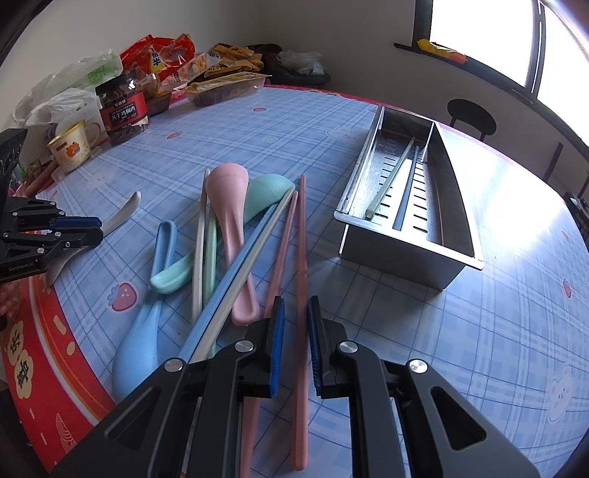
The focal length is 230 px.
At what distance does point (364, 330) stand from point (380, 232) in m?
0.057

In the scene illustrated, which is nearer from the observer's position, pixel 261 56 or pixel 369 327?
pixel 369 327

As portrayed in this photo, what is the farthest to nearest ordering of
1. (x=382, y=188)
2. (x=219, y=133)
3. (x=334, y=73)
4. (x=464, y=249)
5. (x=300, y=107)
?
(x=334, y=73) → (x=300, y=107) → (x=219, y=133) → (x=382, y=188) → (x=464, y=249)

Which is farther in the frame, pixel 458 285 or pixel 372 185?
pixel 372 185

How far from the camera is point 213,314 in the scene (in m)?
0.112

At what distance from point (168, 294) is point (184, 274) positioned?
21 millimetres

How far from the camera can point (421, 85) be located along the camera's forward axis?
822mm

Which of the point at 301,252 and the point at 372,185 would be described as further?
the point at 372,185

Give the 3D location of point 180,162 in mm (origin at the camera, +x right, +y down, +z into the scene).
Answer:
(-141, -95, 249)

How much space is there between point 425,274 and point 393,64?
3.929 feet

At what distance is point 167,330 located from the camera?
118mm

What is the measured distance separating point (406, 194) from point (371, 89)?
1105mm

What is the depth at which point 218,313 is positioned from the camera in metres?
0.112

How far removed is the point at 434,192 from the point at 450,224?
0.224ft

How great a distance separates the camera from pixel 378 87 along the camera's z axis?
949 millimetres

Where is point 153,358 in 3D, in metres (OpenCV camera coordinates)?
(-0.077, 0.065, 0.096)

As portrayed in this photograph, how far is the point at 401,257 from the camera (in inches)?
5.15

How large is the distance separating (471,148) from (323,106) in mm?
302

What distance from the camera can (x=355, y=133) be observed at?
29.9cm

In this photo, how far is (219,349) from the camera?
11.4cm

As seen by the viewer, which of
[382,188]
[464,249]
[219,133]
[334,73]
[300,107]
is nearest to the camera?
[464,249]

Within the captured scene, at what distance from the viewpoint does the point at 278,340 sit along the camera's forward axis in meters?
0.089

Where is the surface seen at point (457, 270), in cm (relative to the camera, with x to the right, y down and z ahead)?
(10.2, 1.9, 11.7)
